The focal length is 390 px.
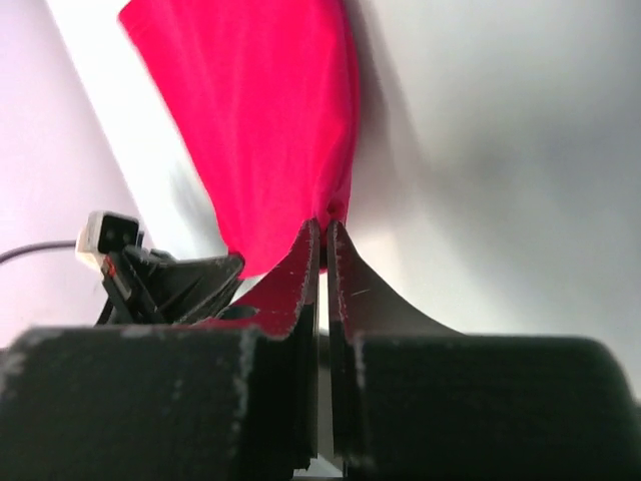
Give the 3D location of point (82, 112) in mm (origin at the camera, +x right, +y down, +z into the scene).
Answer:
(-516, -278, 824)

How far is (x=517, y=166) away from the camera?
0.120 m

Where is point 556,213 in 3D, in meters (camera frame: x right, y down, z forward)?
(0.069, -0.009, 0.116)

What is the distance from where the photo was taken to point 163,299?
336 mm

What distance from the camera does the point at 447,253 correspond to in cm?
15.2

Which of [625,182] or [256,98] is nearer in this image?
[625,182]

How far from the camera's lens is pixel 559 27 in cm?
10.1

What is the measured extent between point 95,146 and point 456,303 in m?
0.889

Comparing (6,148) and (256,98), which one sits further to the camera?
(6,148)

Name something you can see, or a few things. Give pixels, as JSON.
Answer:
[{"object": "cloth", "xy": [259, 121]}]

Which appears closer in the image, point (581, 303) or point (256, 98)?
point (581, 303)

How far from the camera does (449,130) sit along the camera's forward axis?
13.5cm

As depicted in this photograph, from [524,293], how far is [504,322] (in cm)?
1.6

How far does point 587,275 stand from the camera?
114 mm

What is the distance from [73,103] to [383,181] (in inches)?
35.41

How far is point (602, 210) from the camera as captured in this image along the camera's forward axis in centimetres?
10.6

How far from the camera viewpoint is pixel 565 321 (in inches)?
4.86

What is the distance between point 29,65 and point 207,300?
2.636ft
